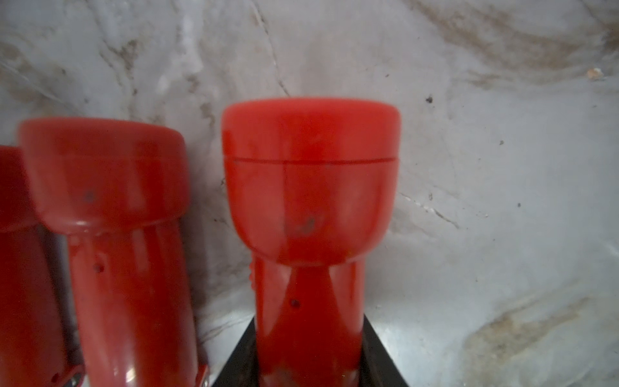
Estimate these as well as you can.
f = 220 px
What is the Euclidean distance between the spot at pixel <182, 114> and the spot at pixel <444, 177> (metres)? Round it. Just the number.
0.12
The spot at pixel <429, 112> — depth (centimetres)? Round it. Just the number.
9
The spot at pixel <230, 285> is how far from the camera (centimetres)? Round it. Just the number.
11
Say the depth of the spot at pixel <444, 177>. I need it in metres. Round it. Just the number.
0.10
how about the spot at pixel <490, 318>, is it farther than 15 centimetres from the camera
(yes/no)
no
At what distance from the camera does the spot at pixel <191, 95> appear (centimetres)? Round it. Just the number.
10
